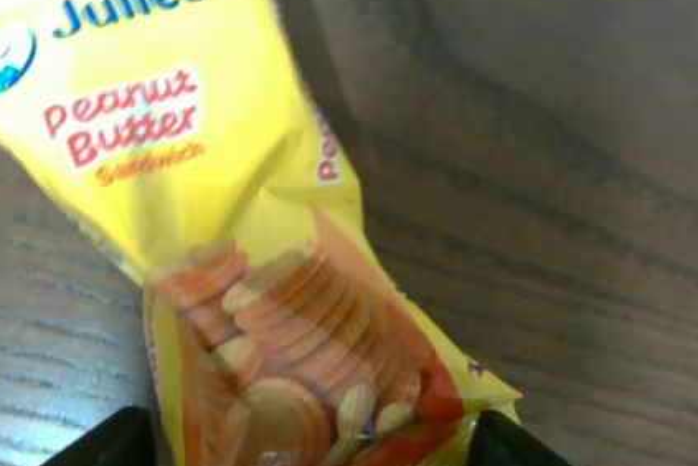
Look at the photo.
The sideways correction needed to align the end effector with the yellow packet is twenty-six millimetres to the left.
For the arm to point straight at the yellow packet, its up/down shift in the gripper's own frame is sixty-four millimetres up.
